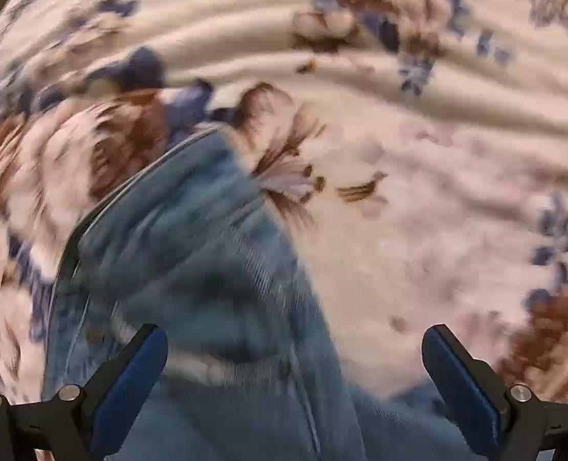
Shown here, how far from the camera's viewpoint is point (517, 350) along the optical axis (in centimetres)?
17.3

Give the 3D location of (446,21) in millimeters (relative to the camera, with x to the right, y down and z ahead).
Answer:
(132, -174, 191)

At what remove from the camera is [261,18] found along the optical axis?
20.3 centimetres

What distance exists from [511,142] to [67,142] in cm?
35.6

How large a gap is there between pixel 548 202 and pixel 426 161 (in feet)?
0.37

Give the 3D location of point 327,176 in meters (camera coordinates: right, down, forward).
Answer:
(0.027, -0.033, 0.192)

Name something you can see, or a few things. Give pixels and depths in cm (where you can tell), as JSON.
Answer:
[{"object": "pants", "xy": [214, 286]}, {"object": "floral bedspread", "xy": [444, 143], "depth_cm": 18.7}]

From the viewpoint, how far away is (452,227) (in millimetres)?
183

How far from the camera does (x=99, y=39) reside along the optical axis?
218mm

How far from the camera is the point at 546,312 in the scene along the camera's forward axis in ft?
0.57

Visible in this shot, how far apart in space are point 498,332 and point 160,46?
0.34m

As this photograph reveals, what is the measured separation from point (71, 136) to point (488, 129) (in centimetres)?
33.0

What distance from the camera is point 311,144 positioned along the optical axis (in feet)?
0.63

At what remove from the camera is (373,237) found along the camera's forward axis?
0.19m

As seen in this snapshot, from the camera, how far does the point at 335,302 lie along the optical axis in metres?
0.19
